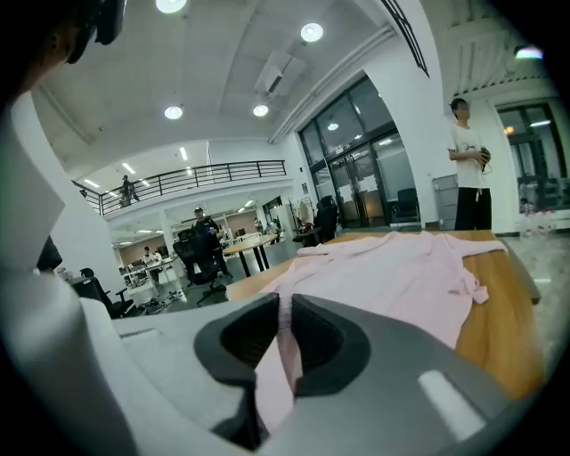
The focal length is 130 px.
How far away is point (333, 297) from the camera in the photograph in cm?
36.6

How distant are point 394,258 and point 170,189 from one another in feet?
19.754

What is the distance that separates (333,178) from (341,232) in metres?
2.008

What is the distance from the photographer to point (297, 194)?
6.080 m

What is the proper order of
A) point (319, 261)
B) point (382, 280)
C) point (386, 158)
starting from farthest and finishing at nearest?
point (386, 158) → point (319, 261) → point (382, 280)

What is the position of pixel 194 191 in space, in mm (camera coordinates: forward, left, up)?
(3966, 3104, 1250)

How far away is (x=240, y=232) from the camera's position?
7151mm

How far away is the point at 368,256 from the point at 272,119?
23.271 feet

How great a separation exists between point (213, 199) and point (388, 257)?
17.464 feet

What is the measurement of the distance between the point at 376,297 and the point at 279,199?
23.944 ft

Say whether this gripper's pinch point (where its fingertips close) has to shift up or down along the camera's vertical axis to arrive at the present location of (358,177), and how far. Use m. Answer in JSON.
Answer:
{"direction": "up", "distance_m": 1.682}

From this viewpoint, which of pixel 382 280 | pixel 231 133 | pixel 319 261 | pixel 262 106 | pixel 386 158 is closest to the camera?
pixel 382 280

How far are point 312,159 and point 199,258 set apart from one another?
17.556 ft

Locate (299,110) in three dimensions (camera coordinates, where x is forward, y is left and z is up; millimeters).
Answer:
(4042, -507, 4394)

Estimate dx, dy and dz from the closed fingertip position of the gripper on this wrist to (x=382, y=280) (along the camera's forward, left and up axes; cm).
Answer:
(24.2, -30.6, -10.9)

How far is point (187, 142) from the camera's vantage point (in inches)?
153.24

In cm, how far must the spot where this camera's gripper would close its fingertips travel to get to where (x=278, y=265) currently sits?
69.5

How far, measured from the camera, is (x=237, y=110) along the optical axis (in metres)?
4.301

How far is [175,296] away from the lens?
2.394m

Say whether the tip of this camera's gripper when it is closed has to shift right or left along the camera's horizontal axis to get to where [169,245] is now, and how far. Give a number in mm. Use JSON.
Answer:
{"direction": "left", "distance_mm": 3921}

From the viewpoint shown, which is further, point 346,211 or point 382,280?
point 346,211

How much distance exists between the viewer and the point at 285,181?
592.4cm

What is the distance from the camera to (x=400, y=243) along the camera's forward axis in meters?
0.558

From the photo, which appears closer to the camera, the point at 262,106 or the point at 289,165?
the point at 262,106

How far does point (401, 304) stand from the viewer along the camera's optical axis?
9.27 inches

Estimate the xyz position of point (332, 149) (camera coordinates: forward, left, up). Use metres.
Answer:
(4.299, -1.682, 2.876)

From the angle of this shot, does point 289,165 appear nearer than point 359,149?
No
